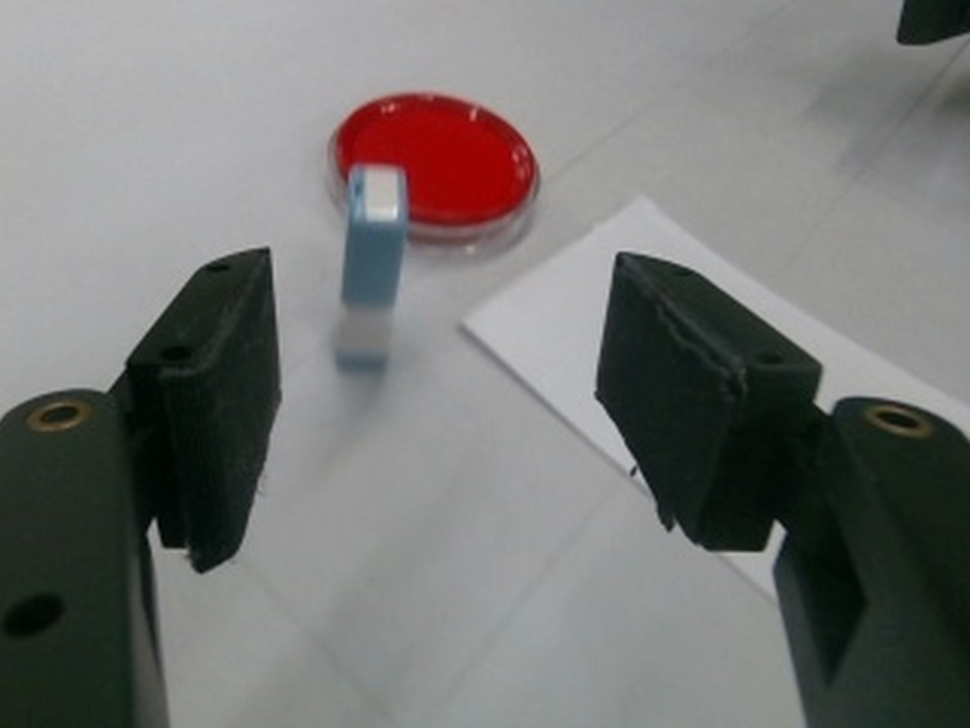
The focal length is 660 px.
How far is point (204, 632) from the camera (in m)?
0.151
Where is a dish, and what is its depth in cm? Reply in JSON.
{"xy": [438, 150], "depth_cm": 24.8}
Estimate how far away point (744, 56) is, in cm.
35.1
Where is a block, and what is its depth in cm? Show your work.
Pixel: (371, 259)
Edges: (342, 265), (397, 270)
Size in pixels = √((397 - 342)² + (270 - 265)²) = 55 px
Actual size ≈ 1.4 cm
Depth = focal length × actual size / size in pixels = 660 × 1.4 / 55 = 16.8 cm
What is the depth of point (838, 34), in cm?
38.2
